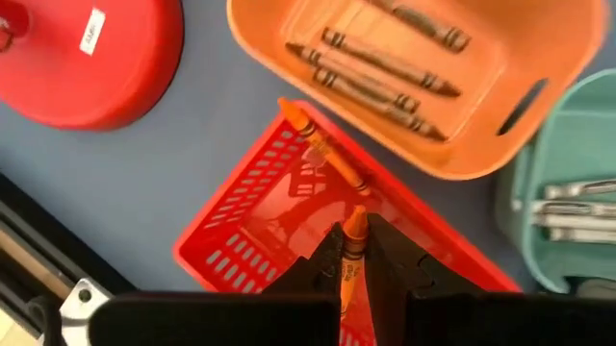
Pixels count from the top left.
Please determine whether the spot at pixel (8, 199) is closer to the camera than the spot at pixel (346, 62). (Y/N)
N
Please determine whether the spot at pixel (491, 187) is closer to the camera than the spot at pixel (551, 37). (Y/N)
N
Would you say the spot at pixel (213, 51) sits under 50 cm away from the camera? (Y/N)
Y
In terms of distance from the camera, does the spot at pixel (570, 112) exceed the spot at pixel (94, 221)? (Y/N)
N
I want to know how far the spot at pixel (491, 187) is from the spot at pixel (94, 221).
roughly 28.6 cm
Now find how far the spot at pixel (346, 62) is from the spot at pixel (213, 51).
roughly 9.1 cm
